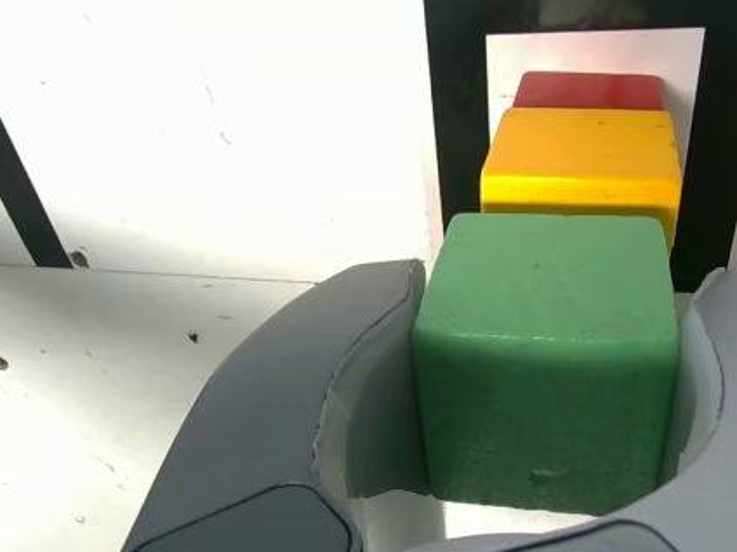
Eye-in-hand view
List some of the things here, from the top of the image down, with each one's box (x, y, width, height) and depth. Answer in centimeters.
1. red block: [513, 71, 153, 40]; 19.1 cm
2. yellow block: [481, 108, 200, 138]; 14.3 cm

